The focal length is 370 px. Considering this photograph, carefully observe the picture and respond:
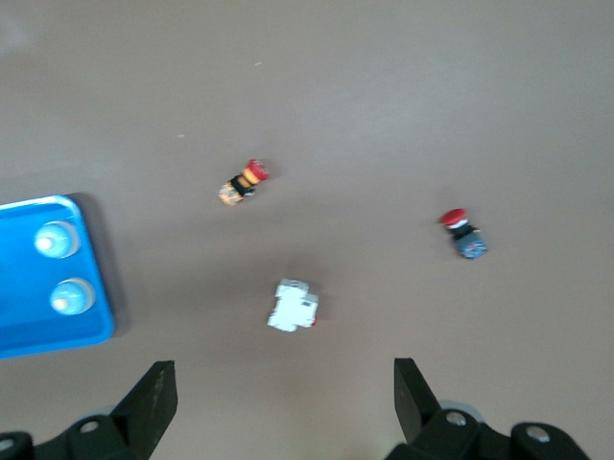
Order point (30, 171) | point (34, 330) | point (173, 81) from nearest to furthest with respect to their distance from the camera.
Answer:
point (173, 81)
point (30, 171)
point (34, 330)

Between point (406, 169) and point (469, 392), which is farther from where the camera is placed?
point (469, 392)

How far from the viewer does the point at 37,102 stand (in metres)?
0.595

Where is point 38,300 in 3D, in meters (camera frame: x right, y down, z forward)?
(-0.489, 0.125, 0.664)

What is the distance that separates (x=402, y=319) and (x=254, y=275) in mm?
263

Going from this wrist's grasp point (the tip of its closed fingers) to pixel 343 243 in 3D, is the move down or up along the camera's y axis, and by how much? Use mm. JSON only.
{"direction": "up", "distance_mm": 39}

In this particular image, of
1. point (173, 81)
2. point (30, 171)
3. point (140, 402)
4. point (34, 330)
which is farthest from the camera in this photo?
point (34, 330)

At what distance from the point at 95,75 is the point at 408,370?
0.655 m

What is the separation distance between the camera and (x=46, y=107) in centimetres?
59.6

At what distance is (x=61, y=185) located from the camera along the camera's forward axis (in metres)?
0.621

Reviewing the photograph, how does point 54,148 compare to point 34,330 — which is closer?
point 54,148

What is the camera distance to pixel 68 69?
58.2 cm

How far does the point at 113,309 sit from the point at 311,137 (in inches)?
18.21

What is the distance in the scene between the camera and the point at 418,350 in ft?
2.105

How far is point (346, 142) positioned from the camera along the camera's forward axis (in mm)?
579

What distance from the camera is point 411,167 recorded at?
0.581 meters

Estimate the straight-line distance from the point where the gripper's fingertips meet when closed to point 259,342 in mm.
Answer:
518

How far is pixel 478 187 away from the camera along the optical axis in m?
0.581

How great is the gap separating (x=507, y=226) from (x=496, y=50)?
10.51 inches

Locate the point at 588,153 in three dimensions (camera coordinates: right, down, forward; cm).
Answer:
(42.6, -11.9, 56.1)

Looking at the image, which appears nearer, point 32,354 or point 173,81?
point 173,81

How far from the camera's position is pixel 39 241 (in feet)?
1.954

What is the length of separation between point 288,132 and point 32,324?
584 millimetres

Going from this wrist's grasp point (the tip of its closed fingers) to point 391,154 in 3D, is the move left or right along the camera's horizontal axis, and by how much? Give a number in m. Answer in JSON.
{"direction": "right", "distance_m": 0.140}

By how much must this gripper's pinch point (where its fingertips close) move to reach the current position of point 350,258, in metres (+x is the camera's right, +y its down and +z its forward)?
(0.079, -0.015, 0.452)

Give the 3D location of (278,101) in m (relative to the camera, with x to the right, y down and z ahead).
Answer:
(-0.047, -0.202, 0.573)

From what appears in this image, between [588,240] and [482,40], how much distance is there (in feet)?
1.163
